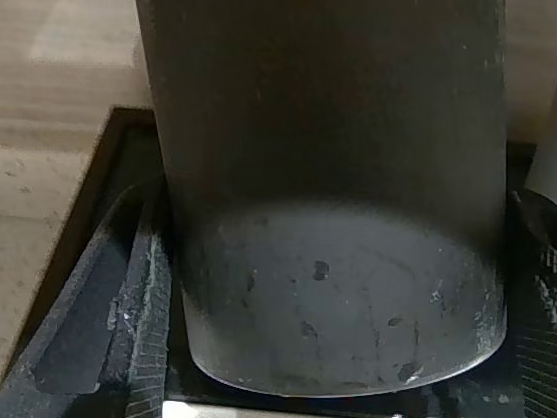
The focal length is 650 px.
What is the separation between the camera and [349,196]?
95 millimetres

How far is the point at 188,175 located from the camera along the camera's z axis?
10.4cm

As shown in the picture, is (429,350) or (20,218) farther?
(20,218)

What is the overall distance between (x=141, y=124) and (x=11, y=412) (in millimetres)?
155

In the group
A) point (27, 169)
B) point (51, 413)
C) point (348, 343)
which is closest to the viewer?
point (51, 413)

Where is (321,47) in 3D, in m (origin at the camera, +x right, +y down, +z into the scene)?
(0.006, -0.022, 0.089)

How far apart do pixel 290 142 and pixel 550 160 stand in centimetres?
10.1

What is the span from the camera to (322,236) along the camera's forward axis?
3.82 inches

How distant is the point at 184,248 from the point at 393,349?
0.04 m

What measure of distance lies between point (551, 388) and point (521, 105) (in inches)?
6.05

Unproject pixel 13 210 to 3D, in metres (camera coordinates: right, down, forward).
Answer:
(-0.113, 0.001, 0.276)

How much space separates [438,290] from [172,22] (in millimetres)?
58

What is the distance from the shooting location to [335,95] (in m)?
0.09

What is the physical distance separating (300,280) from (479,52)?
4.4 centimetres

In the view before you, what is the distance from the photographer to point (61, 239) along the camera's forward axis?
0.19 metres

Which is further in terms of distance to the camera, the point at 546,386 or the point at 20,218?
the point at 20,218

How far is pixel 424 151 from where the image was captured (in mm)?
96

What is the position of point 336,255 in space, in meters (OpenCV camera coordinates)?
(0.009, 0.007, 0.098)

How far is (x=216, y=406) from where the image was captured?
0.534ft

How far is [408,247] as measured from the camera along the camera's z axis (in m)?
0.10

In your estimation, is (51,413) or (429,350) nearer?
(51,413)

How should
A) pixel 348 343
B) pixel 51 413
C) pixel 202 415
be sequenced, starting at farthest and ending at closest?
pixel 202 415
pixel 348 343
pixel 51 413

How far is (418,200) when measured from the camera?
9.7 centimetres
